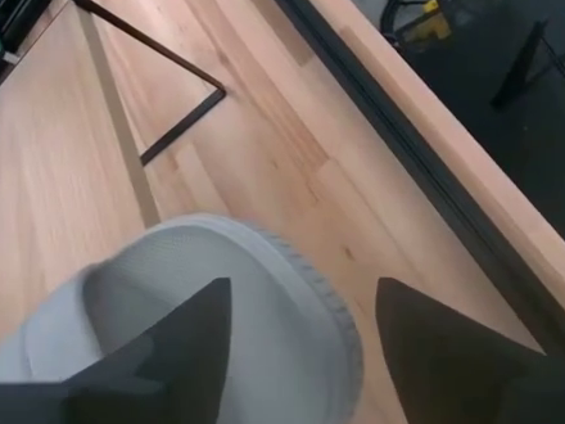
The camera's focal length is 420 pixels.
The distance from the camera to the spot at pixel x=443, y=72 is 639 mm.
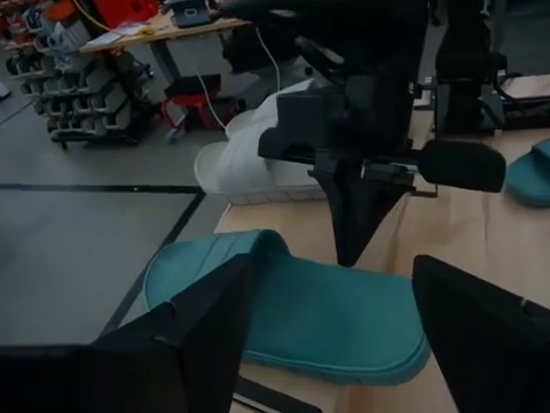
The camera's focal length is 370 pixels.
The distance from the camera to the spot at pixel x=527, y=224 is 480 mm.
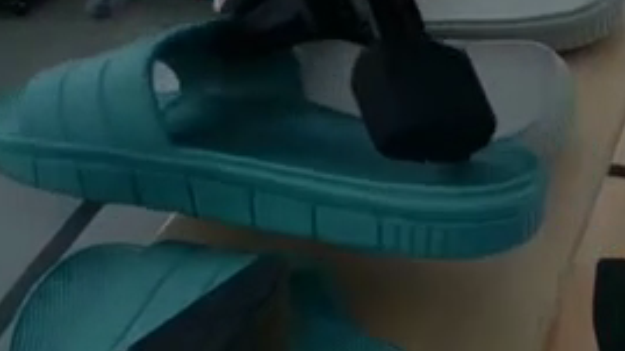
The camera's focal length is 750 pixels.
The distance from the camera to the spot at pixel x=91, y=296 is 319 mm.
